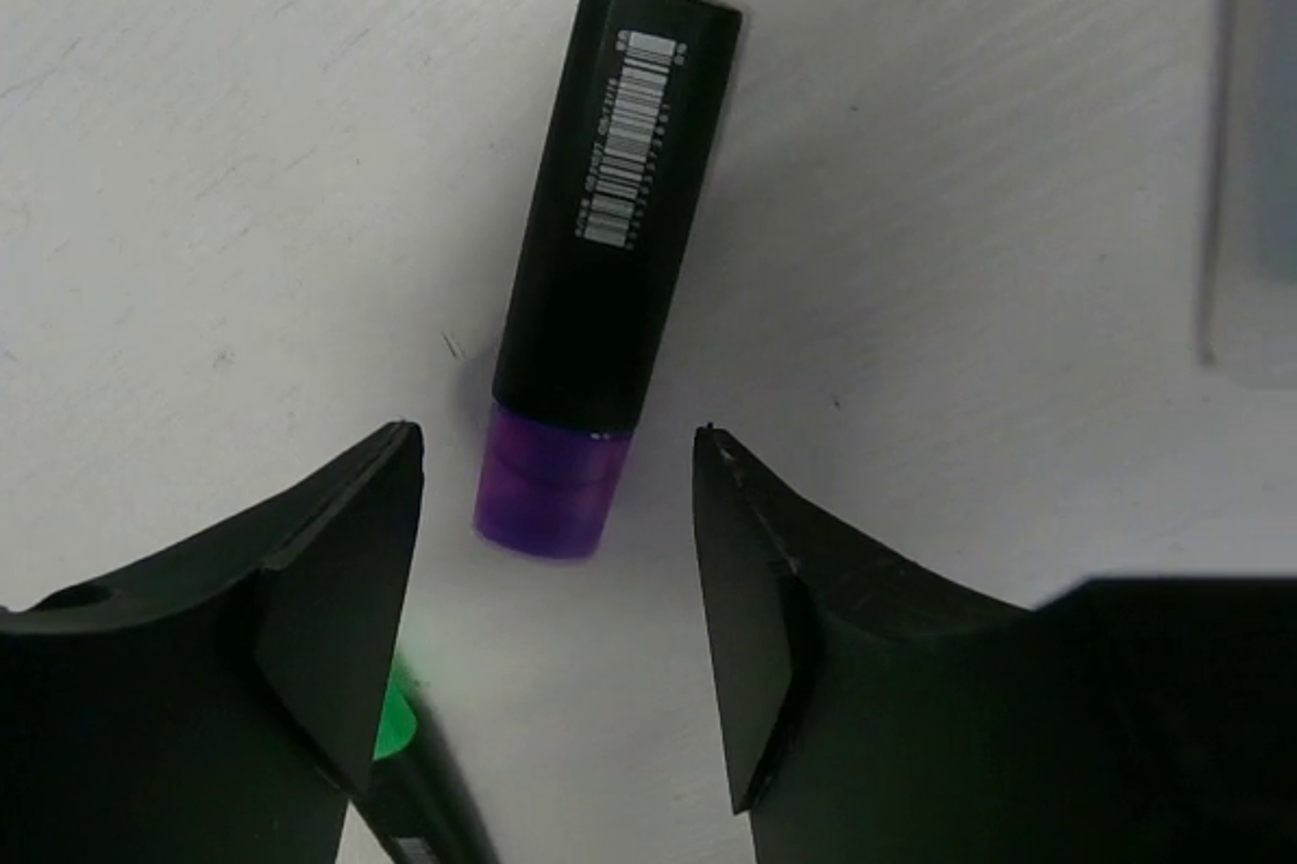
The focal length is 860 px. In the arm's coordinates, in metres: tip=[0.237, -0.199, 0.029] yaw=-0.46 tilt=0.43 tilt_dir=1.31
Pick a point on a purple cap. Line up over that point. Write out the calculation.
Purple cap: at (553, 486)
Where the gripper would land: (556, 434)
Error right in the image ≈ -0.001 m
Error up in the image ≈ -0.012 m
Image right, in the arm's axes = (cos(yaw), sin(yaw)) = (cos(-0.46), sin(-0.46)) = (0.896, -0.444)
Image up, in the arm's axes = (-sin(yaw), cos(yaw)) = (0.444, 0.896)
Move = error right * image right + error up * image up = -0.001 * (0.896, -0.444) + (-0.012) * (0.444, 0.896) = (-0.006, -0.010) m
New position = tip + move = (0.237, -0.199) + (-0.006, -0.010) = (0.231, -0.209) m
Distance to move = sqrt((-0.006)^2 + (-0.010)^2) = 0.012 m
Lined up already (within 0.02 m)? 0.012 < 0.02, so yes
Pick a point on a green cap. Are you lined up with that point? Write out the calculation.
Green cap: at (399, 725)
Where the gripper would land: (556, 434)
Error right in the image ≈ -0.041 m
Error up in the image ≈ -0.091 m
Image right, in the arm's axes = (cos(yaw), sin(yaw)) = (cos(-0.46), sin(-0.46)) = (0.896, -0.444)
Image up, in the arm's axes = (-sin(yaw), cos(yaw)) = (0.444, 0.896)
Move = error right * image right + error up * image up = -0.041 * (0.896, -0.444) + (-0.091) * (0.444, 0.896) = (-0.077, -0.063) m
New position = tip + move = (0.237, -0.199) + (-0.077, -0.063) = (0.160, -0.262) m
Distance to move = sqrt((-0.077)^2 + (-0.063)^2) = 0.099 m
Lined up (within 0.02 m)? 0.099 >= 0.02, so no
